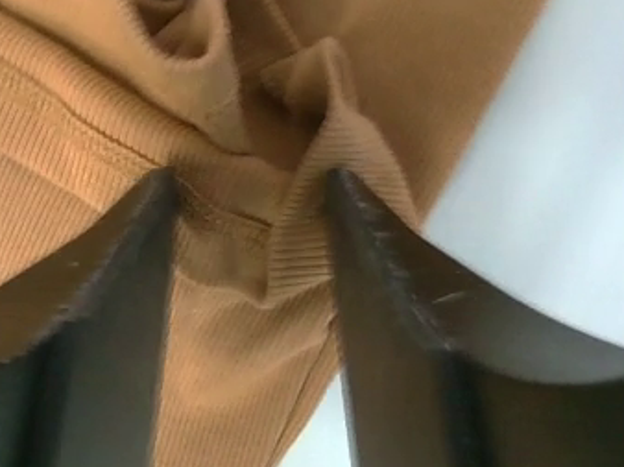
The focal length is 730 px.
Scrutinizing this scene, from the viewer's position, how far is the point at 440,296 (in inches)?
3.52

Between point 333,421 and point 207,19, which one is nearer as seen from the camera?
point 207,19

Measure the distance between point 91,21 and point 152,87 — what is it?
2.1cm

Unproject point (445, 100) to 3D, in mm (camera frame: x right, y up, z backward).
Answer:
(31, 31, -165)

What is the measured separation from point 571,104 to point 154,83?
94mm

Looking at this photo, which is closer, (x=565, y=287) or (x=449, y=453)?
(x=449, y=453)

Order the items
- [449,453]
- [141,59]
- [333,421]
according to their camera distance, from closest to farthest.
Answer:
[449,453] < [141,59] < [333,421]

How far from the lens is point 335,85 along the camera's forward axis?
156 millimetres

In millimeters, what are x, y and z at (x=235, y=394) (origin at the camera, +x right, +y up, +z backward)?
(-19, -40, -181)

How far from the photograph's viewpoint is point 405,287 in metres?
0.092

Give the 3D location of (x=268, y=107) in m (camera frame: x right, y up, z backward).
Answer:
(-0.010, 0.030, -0.166)

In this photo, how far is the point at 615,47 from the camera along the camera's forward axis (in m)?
0.163

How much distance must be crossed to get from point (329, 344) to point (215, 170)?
5.3cm

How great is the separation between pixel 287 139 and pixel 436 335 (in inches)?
3.79

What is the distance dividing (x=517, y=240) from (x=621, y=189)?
25mm

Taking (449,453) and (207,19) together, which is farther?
(207,19)

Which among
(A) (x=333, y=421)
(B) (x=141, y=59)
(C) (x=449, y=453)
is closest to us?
(C) (x=449, y=453)

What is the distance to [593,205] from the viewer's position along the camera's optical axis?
16.9 cm

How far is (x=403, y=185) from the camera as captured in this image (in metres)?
0.162

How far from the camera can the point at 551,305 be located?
17.4 centimetres

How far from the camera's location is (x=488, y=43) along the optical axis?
16.3cm

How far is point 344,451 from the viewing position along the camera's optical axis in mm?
189
